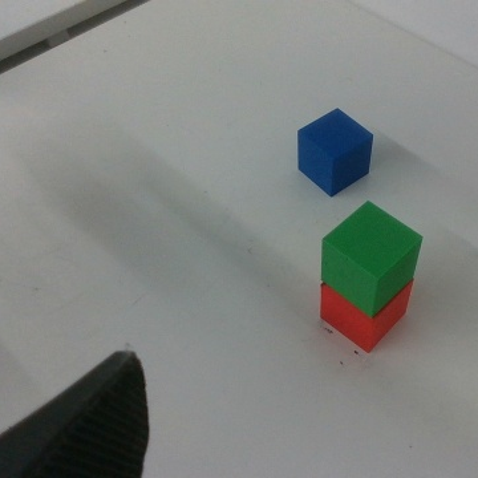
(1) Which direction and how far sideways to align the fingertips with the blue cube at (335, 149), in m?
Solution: right by 0.029 m
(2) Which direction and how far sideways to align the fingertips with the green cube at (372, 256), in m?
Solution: right by 0.045 m
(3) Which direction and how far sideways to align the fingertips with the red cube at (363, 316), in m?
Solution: right by 0.043 m
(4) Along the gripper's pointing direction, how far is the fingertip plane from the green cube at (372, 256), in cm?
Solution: roughly 27.2 cm
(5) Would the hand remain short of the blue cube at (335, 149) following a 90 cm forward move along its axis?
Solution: no
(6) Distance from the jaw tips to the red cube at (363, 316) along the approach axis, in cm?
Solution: roughly 29.5 cm
